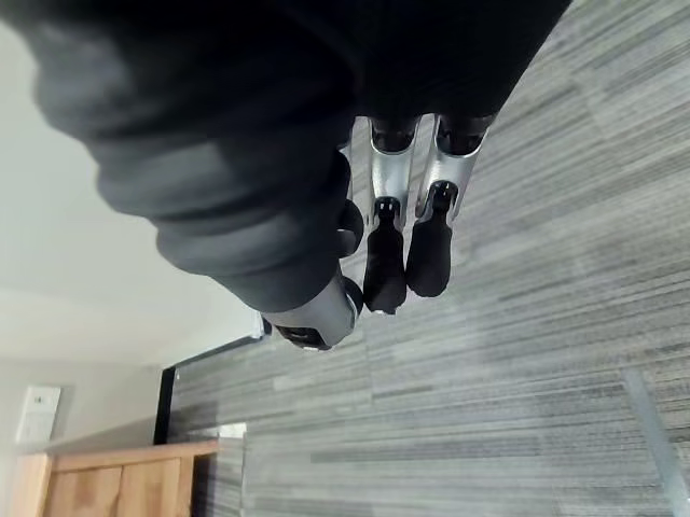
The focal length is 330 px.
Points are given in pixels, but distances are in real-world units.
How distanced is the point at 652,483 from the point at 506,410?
0.623ft

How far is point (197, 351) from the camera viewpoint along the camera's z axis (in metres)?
1.18

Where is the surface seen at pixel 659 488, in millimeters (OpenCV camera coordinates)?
(416, 283, 407)

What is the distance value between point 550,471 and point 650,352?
0.734ft

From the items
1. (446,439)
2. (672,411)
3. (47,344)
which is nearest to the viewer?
(672,411)

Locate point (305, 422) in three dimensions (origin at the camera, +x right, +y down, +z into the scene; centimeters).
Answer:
(-8.0, 37.7, 80.5)

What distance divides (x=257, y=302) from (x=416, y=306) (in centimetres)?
63.2

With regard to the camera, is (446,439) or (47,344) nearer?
(446,439)

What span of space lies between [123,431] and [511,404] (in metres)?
1.35

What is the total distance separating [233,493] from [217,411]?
235 millimetres

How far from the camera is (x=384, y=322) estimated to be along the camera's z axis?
72.8 centimetres

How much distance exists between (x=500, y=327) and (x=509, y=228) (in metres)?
0.18

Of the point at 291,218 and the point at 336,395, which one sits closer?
the point at 291,218

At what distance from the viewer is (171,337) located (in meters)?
1.04

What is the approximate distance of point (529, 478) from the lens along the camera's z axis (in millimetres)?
500

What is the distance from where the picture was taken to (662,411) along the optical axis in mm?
425

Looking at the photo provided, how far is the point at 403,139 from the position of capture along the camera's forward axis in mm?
124

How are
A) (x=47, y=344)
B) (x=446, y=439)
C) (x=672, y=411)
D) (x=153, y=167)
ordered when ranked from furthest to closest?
(x=47, y=344)
(x=446, y=439)
(x=672, y=411)
(x=153, y=167)

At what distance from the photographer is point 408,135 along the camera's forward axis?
121mm

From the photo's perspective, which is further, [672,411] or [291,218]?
[672,411]

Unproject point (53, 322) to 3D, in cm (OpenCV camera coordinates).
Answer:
(-70.5, 12.9, 80.0)

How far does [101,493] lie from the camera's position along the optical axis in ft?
2.71

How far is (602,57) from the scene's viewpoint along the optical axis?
0.57 meters
